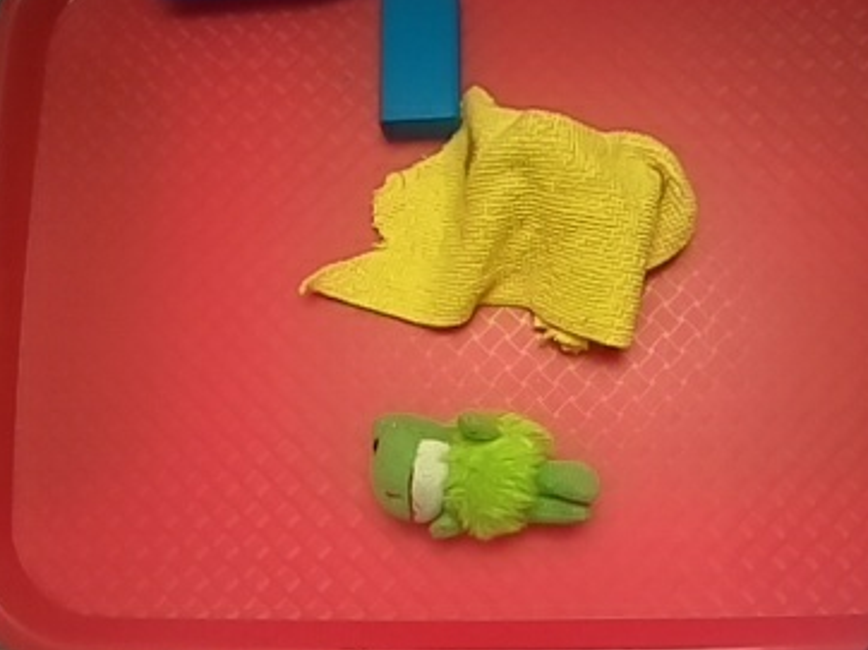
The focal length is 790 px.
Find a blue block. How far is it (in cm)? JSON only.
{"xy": [420, 53], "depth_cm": 30.6}
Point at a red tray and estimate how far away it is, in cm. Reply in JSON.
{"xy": [859, 269], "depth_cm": 30.3}
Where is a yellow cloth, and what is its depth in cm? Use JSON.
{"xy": [528, 224], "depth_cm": 28.9}
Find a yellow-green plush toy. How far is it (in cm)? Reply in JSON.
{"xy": [478, 476], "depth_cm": 28.2}
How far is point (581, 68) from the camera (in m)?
0.314
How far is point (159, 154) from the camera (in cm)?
31.9
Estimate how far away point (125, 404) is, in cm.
30.9
